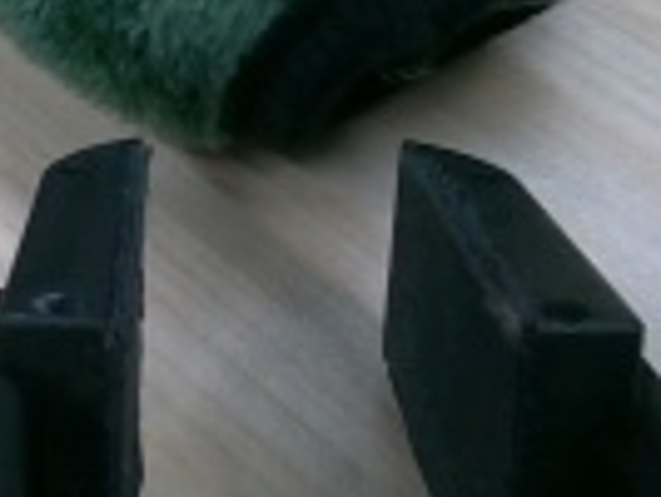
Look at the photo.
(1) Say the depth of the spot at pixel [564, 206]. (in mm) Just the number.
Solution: 129
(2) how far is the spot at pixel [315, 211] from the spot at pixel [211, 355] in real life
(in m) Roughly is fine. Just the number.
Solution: 0.02
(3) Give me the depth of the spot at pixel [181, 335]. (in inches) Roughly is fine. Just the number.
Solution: 5
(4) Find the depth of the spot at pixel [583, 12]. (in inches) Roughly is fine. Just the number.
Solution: 5
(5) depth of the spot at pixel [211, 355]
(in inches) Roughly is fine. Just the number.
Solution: 5
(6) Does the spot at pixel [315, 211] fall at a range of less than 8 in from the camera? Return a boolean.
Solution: True
